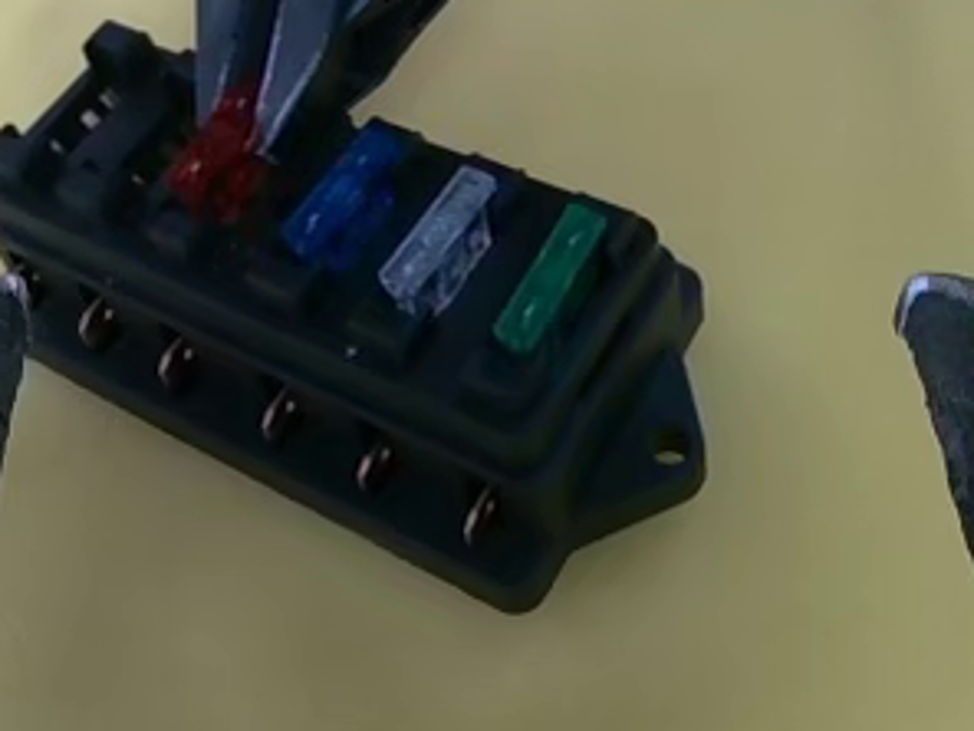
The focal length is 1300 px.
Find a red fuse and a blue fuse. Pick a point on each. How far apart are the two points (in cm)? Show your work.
Red fuse: pixel (222, 169), depth ~ 16.1 cm
Blue fuse: pixel (347, 209), depth ~ 15.3 cm
Difference across the image ~ 1.6 cm
Depth difference = 16.1 - 15.3 = 0.8 cm
Total distance = sqrt(difference across the image**2 + depth difference**2) = sqrt(1.6**2 + 0.8**2) = 1.8 cm
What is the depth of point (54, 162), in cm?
17.3
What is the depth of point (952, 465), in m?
0.098
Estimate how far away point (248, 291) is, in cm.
15.3
